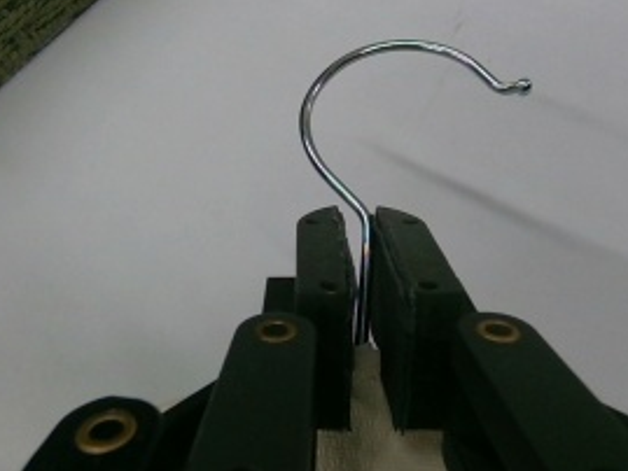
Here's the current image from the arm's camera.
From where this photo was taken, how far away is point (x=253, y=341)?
Around 0.070 meters.

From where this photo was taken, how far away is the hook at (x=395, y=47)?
Around 0.189 meters.

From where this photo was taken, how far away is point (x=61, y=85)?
Around 0.232 meters.

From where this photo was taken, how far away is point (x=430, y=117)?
Around 0.172 meters.

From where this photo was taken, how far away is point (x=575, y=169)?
Around 0.151 meters.

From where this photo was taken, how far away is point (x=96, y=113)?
Around 0.217 meters.

